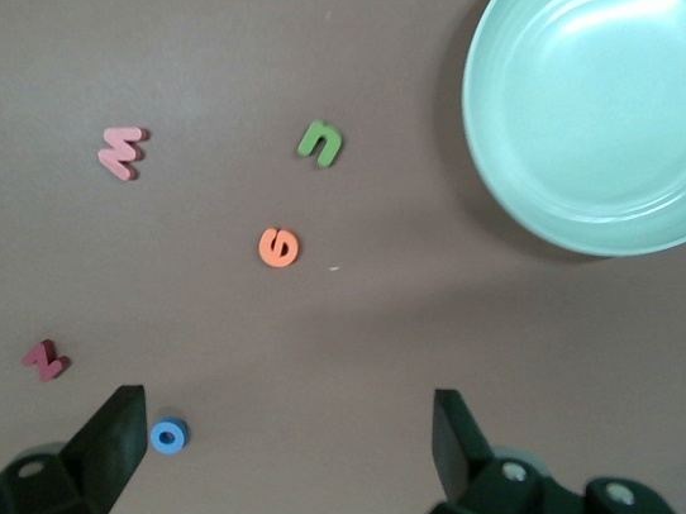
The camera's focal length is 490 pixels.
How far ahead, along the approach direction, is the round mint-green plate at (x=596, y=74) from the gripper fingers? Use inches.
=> approx. 6.0 in
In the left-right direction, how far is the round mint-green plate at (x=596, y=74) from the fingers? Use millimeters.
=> right 181 mm
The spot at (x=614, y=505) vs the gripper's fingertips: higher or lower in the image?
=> lower
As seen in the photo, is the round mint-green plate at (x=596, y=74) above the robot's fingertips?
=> yes
